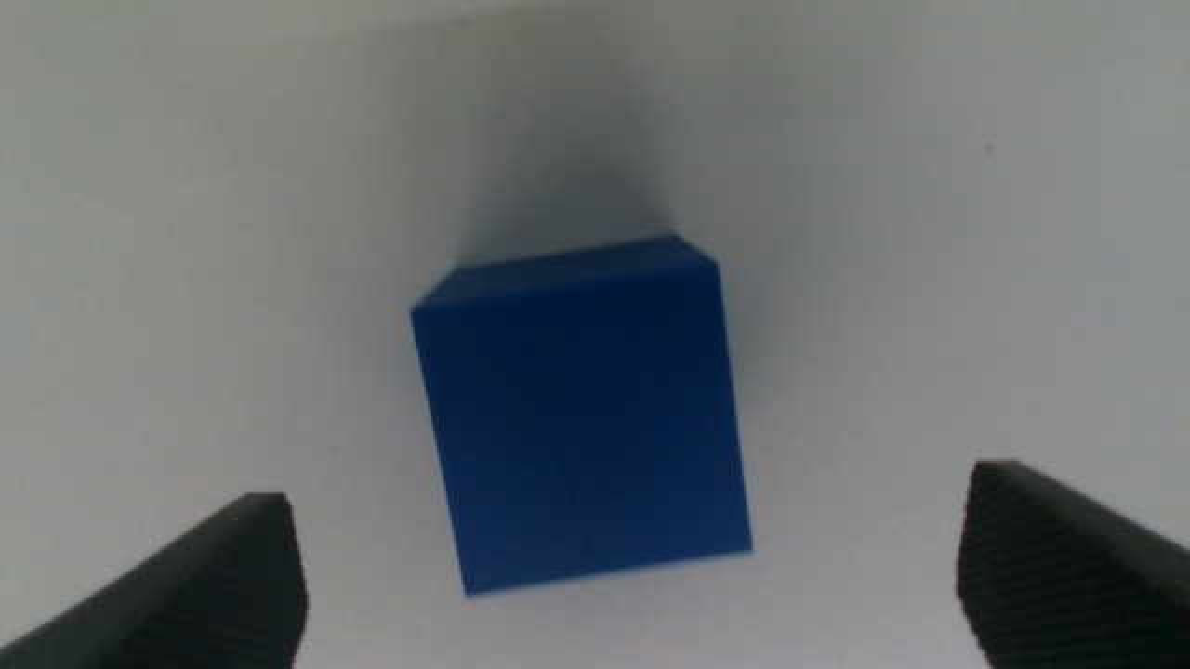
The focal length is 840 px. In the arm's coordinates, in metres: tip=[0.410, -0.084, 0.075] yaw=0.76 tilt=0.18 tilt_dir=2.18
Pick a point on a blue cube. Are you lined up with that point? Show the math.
Blue cube: at (586, 428)
Going straight down, the gripper lands at: (622, 484)
Gap right in the picture ~ -0.005 m
Gap up in the picture ~ 0.010 m
Picture right, in the arm's axes = (cos(yaw), sin(yaw)) = (cos(0.76), sin(0.76)) = (0.725, 0.689)
Picture up, in the arm's axes = (-sin(yaw), cos(yaw)) = (-0.689, 0.725)
Move = gap right * picture right + gap up * picture up = -0.005 * (0.725, 0.689) + 0.010 * (-0.689, 0.725) = (-0.011, 0.004) m
New position = tip + move = (0.410, -0.084) + (-0.011, 0.004) = (0.399, -0.080) m
Distance to move = sqrt((-0.011)**2 + 0.004**2) = 0.012 m
Lined up (within 0.02 m)? 0.012 < 0.02, so yes
